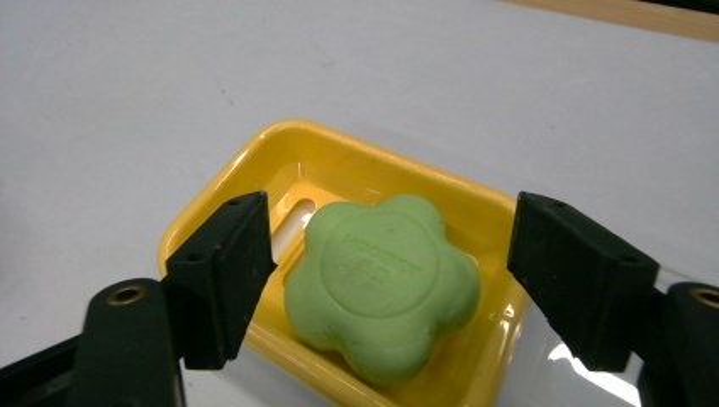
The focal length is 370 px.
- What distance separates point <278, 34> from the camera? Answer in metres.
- 0.277 metres
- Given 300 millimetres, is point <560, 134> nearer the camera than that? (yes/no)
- Yes
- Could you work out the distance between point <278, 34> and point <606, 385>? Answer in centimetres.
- 28.5 centimetres
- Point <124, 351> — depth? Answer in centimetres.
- 5.3 centimetres
